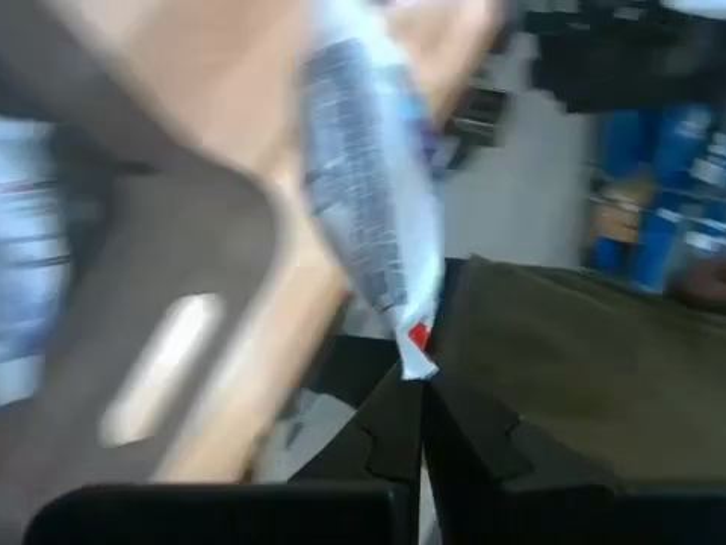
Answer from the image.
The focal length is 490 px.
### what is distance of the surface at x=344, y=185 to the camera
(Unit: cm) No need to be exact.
10 centimeters.

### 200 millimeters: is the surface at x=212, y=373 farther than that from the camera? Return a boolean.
True

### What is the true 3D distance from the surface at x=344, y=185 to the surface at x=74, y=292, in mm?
165 millimeters.

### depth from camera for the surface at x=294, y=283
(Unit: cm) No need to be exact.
35 centimeters.

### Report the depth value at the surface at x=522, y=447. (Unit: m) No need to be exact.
0.06 meters.

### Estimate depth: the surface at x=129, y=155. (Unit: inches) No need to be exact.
9 inches.

